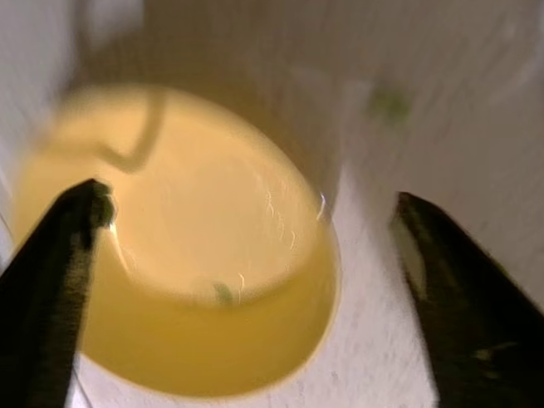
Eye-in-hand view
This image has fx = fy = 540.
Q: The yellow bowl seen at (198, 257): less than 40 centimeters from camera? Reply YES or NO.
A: YES
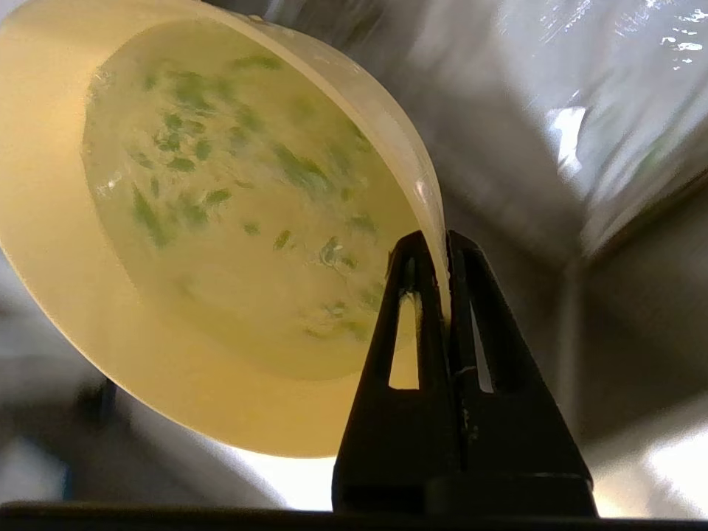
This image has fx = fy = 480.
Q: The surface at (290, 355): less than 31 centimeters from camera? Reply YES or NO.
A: YES
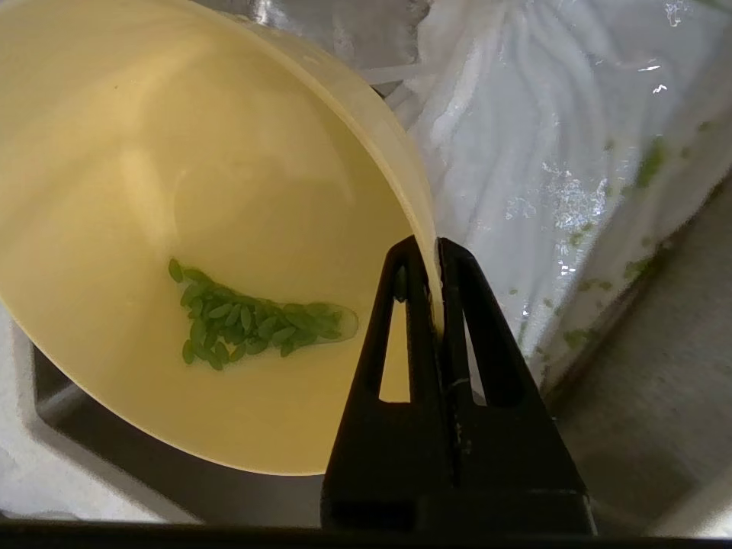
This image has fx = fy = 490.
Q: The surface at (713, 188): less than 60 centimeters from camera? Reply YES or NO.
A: YES
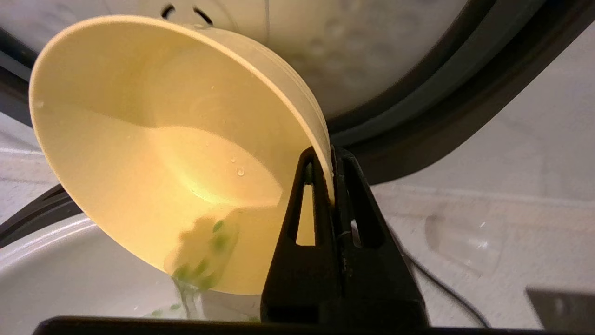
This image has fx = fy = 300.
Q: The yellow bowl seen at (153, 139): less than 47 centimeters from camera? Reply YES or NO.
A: YES
